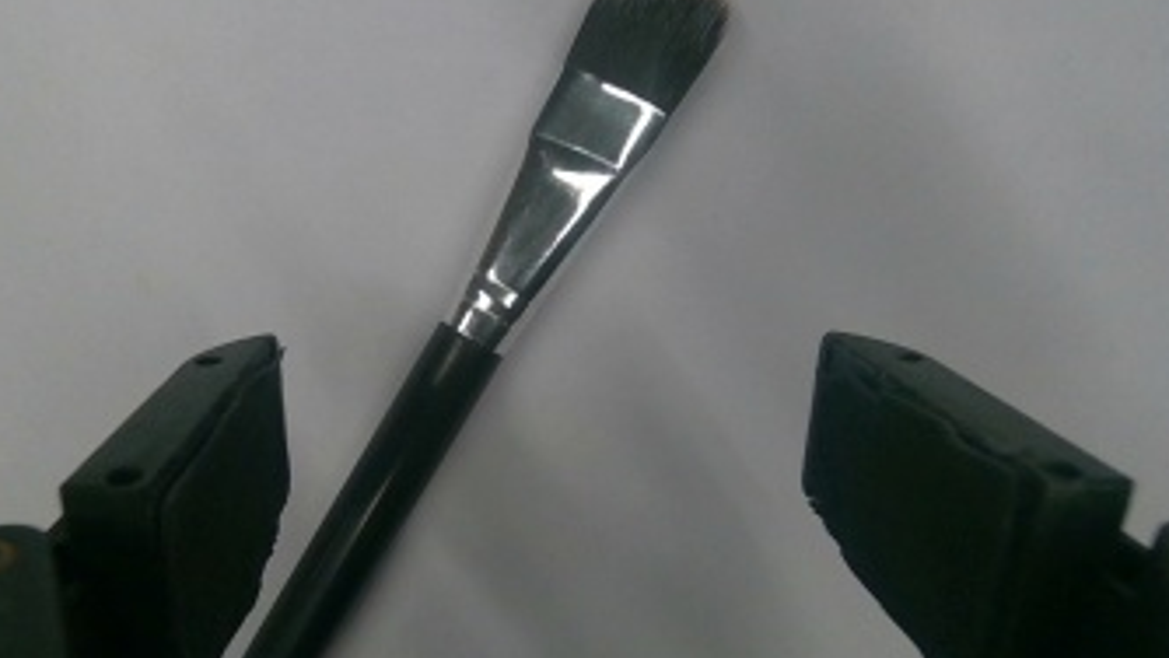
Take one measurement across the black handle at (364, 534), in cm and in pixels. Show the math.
True size ≈ 1.1 cm
Endpoints: (329, 513), (386, 547)
Apparent size = sqrt((386 - 329)^2 + (547 - 513)^2) = 66 px
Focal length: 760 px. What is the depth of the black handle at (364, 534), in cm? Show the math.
Depth = focal length * true size / apparent size = 760 * 1.1 / 66 = 12.7 cm
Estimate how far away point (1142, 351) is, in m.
0.129
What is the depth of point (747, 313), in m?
0.129
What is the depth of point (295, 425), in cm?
13.0
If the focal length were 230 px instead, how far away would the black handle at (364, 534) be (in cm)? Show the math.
Depth = focal length * true size / apparent size = 230 * 1.1 / 66 = 3.8 cm
